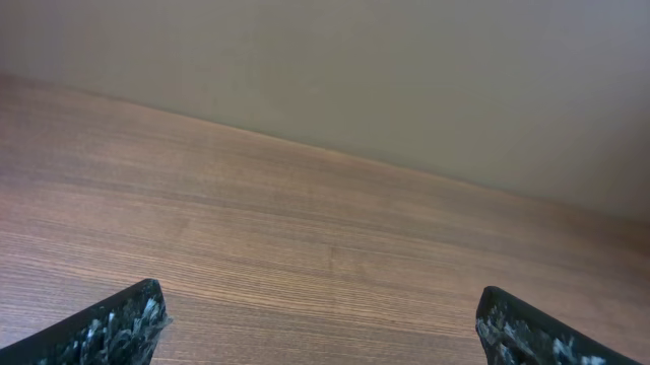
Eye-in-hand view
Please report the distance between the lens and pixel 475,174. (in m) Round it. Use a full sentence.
The z-distance from the camera to pixel 475,174 is 0.70m.

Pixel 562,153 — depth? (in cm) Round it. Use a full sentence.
In this image, the depth of pixel 562,153 is roughly 68cm.

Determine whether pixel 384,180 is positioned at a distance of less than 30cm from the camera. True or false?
false

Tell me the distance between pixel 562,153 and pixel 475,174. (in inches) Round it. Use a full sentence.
From pixel 562,153 to pixel 475,174 it is 7in.

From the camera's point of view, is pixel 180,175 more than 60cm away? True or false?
false

